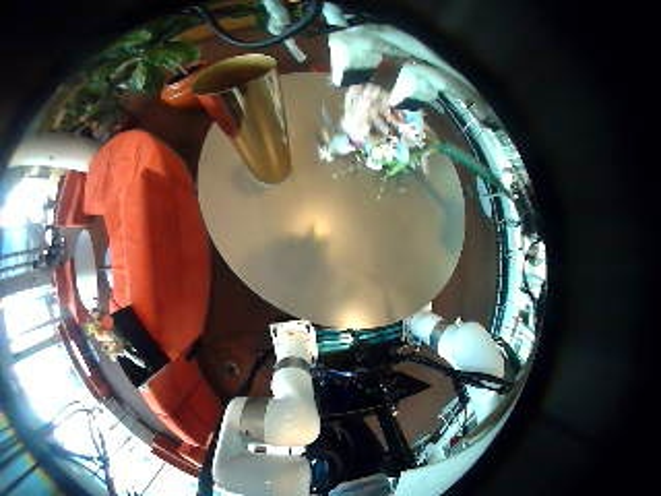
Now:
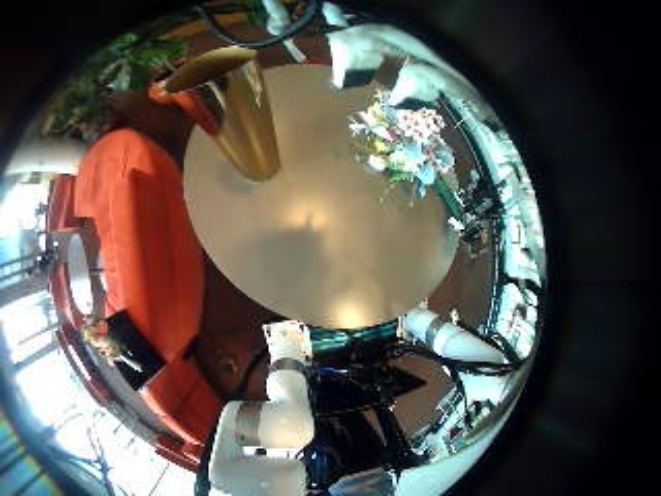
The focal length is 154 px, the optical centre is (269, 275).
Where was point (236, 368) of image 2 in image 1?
[238, 370]
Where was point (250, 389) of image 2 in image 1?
[253, 389]
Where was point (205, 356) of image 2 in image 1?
[207, 357]
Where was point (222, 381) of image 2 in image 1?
[223, 382]
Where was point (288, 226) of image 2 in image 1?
[298, 227]
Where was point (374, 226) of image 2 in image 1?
[381, 230]
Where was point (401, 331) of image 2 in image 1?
[405, 335]
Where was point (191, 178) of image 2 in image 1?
[204, 178]
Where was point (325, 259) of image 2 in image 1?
[332, 260]
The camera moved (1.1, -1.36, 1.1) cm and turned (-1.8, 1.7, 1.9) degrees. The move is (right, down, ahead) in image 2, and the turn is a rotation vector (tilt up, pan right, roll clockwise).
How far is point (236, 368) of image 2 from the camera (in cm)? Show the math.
Same point in image 1: (238, 370)
Lens distortion: too large to triangulate
Depth by eye ≈ 129.9 cm
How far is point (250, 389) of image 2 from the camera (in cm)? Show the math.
Same point in image 1: (253, 389)
Lens distortion: too large to triangulate
Depth by eye ≈ 136.6 cm
